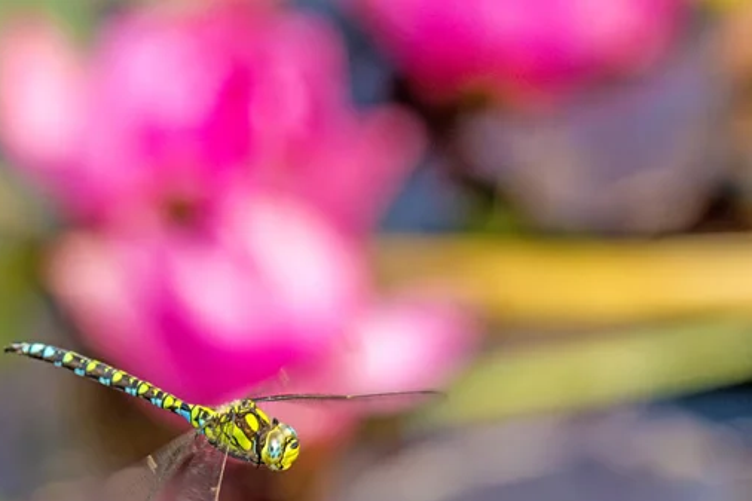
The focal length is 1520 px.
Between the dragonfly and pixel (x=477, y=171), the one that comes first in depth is the dragonfly.
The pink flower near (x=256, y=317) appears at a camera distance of 0.384 metres.
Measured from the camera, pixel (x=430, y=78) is 0.471 metres away.
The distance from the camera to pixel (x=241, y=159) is 0.394 metres.
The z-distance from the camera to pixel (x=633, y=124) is 0.511 metres.
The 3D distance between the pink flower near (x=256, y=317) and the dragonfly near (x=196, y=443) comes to 0.044 metres.
